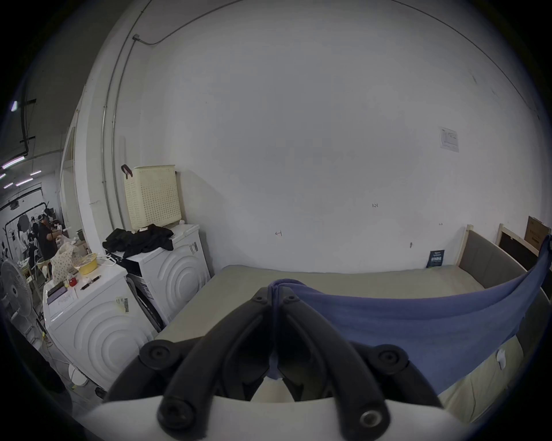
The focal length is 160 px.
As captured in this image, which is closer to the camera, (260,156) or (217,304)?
(217,304)

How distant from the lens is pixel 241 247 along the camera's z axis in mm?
1229

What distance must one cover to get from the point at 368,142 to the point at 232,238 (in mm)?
1159

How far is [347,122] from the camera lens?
81.1cm

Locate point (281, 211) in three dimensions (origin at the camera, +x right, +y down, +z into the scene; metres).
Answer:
(0.032, -0.067, 1.074)

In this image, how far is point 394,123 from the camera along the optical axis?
72.8 centimetres

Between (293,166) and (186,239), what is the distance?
0.856m

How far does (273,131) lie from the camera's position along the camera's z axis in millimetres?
934

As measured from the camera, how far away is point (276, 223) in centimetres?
110.6

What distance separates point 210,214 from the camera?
1215 millimetres

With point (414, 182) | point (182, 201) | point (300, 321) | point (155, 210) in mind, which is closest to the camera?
point (300, 321)

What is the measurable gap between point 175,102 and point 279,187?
4.014 ft

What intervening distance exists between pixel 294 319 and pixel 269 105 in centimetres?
114.1

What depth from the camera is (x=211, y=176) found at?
3.683ft

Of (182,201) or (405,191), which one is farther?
(182,201)

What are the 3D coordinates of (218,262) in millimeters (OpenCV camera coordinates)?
(-510, 364, 1338)

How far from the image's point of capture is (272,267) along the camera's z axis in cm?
121.0

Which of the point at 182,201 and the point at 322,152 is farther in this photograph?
the point at 182,201

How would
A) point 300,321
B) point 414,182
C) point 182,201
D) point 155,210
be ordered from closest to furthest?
point 300,321 → point 414,182 → point 155,210 → point 182,201

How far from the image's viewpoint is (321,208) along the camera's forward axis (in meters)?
1.004

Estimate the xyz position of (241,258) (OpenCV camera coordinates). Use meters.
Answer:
(-0.283, 0.300, 1.261)

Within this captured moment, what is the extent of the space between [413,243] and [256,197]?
1185mm

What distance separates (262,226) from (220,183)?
444 mm
